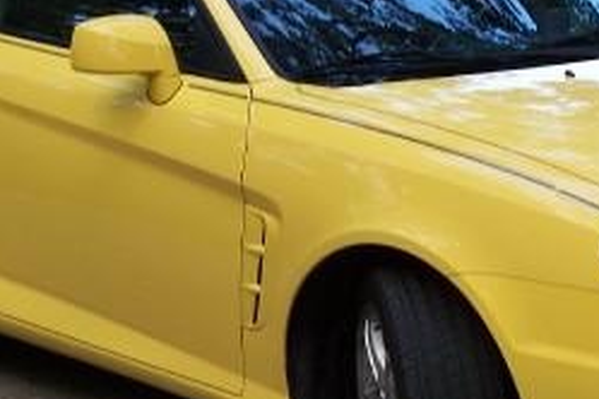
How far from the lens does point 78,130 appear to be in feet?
18.0

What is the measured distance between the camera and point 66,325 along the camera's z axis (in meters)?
5.64

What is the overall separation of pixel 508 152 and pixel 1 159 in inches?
69.6

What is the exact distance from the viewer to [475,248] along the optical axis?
439 cm

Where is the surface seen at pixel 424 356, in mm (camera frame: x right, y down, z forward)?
(261, 329, 4451)

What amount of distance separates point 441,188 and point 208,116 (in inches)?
33.0

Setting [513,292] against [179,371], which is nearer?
[513,292]

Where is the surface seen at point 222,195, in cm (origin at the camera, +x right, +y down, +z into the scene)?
(-18, -1, 505)

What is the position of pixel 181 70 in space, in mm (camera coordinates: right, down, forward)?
(-293, -320, 5325)

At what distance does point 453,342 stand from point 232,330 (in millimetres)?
784

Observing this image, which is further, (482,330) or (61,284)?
(61,284)

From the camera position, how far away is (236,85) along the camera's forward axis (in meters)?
5.15

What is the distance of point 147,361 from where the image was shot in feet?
17.6

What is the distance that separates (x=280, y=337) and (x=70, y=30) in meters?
1.29

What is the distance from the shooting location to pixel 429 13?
541 centimetres

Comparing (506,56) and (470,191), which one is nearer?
(470,191)

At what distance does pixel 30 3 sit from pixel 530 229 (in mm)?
2169

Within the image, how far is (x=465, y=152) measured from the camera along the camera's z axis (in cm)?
455

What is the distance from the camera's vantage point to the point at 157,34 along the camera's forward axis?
5161 mm

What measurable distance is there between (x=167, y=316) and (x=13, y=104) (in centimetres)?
83

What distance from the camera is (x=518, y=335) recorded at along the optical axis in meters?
4.29
